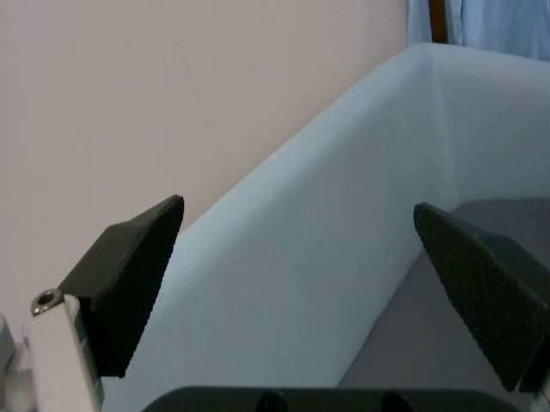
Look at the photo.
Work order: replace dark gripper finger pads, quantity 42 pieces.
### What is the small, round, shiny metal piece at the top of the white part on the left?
A screw or bolt head

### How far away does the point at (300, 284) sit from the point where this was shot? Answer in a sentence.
The distance from the camera to the point at (300, 284) is 54.7 cm.

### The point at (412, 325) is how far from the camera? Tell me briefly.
The point at (412, 325) is at a depth of 62.3 cm.

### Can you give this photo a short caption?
Pale blue, smooth-sided surface beside a plain wall

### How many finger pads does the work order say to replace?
The work order says to replace 42 pieces.

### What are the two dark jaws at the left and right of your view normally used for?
Gripping and holding objects

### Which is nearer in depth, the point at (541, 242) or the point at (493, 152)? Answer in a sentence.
Between the point at (541, 242) and the point at (493, 152), the lens is nearest to the point at (541, 242).

